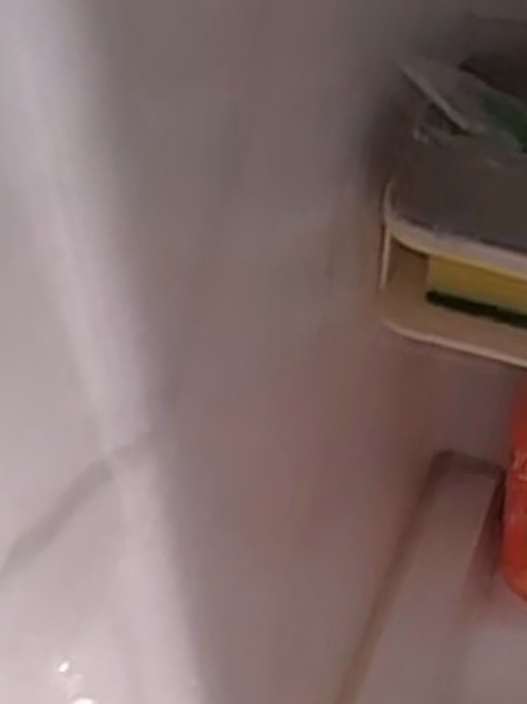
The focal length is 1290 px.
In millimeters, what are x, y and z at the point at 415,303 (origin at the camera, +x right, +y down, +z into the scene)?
(51, -16, 435)

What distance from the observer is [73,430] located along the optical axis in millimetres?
308

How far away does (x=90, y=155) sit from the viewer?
27.2 centimetres

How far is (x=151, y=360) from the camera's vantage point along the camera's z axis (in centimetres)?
28.9

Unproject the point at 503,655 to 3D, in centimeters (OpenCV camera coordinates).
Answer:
(10.0, 12.7, 52.3)

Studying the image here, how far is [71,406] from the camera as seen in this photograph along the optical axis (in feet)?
1.001

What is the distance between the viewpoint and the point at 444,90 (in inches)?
15.64

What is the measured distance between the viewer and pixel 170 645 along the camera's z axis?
34.8 centimetres

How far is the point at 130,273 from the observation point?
11.10 inches

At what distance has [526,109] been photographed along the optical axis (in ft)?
1.393

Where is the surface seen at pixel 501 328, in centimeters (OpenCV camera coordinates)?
(7.7, -0.8, 41.8)

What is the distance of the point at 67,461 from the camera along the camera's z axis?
31.4 centimetres
